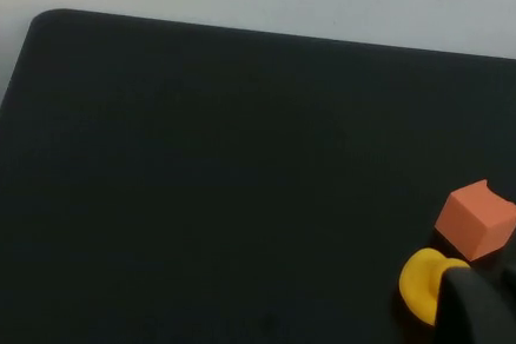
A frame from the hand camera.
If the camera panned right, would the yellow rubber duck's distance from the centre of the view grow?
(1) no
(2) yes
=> (1) no
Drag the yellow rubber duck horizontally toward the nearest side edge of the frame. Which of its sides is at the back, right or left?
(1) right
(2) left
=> (2) left
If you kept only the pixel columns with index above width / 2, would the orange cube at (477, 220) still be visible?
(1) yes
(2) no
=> (1) yes
